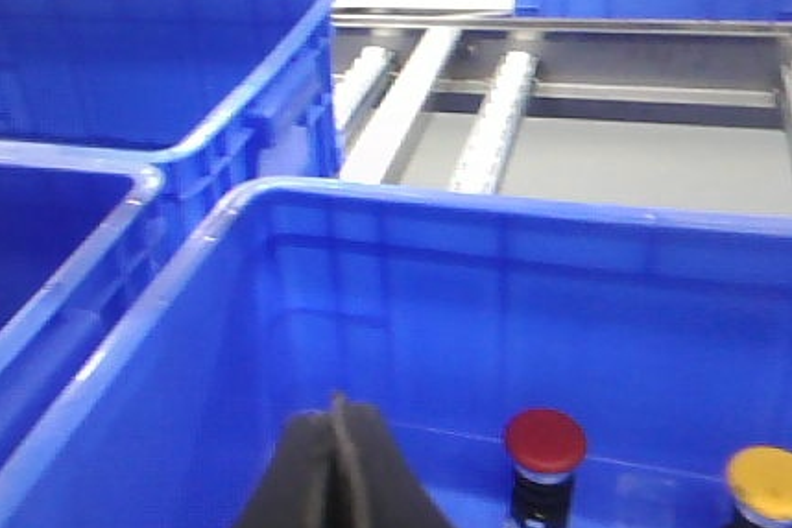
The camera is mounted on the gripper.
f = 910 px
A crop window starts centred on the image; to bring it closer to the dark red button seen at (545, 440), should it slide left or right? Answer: Right.
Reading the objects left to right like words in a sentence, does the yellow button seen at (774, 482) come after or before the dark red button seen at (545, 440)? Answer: After.
